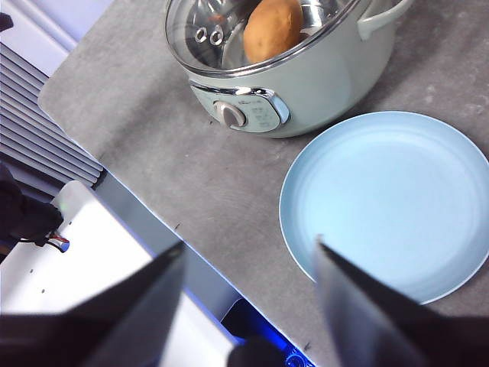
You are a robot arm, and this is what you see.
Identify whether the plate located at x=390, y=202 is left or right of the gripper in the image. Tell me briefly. That's right.
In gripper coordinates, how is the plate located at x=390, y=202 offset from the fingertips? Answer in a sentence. It's 140 millimeters to the right, 71 millimeters down and 200 millimeters forward.
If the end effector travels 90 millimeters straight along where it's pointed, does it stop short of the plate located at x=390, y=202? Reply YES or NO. YES
